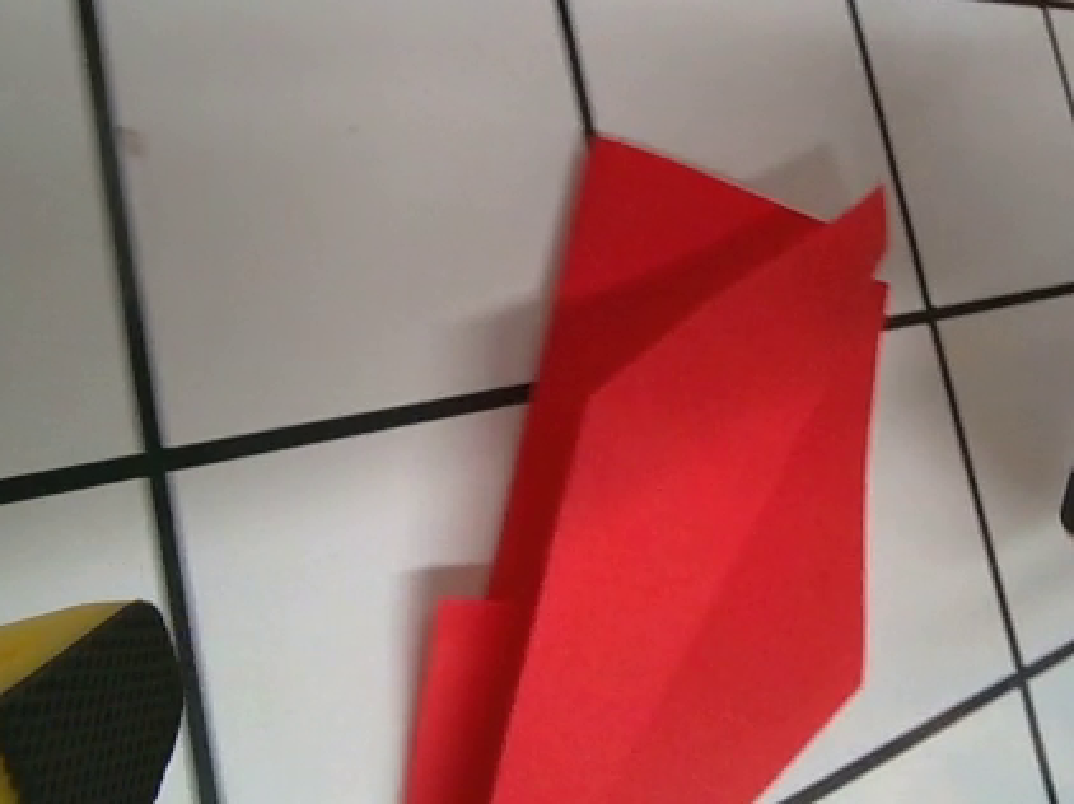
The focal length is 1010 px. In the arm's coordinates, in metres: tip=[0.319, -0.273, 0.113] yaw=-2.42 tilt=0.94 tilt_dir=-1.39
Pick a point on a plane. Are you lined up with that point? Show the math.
Plane: pixel (678, 561)
Going straight down, the gripper lands at: (320, 627)
Error right in the picture ≈ 0.067 m
Error up in the picture ≈ 0.012 m
Picture right, in the arm's axes = (cos(yaw), sin(yaw)) = (cos(-2.42), sin(-2.42)) = (-0.751, -0.661)
Picture up, in the arm's axes = (-sin(yaw), cos(yaw)) = (0.661, -0.751)
Move = error right × picture right + error up × picture up = 0.067 × (-0.751, -0.661) + 0.012 × (0.661, -0.751) = (-0.042, -0.053) m
New position = tip + move = (0.319, -0.273) + (-0.042, -0.053) = (0.277, -0.326) m
Distance to move = √((-0.042)² + (-0.053)²) = 0.068 m
Lined up (within 0.02 m)? 0.068 ≥ 0.02, so no
